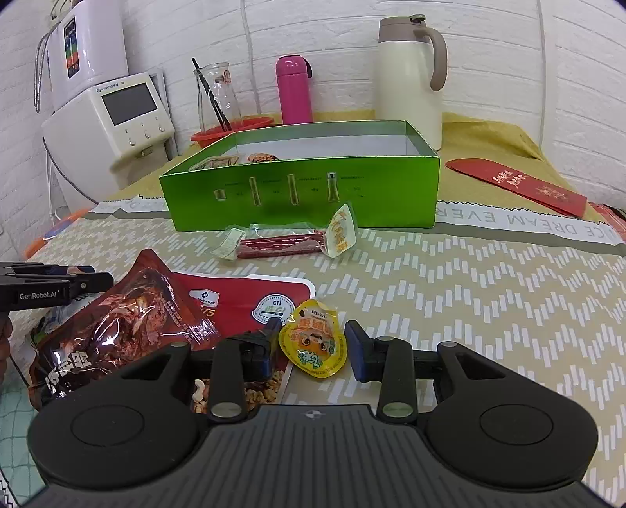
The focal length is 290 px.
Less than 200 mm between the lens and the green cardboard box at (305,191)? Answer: no
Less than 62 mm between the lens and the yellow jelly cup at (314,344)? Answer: no
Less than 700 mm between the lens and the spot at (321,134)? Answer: yes
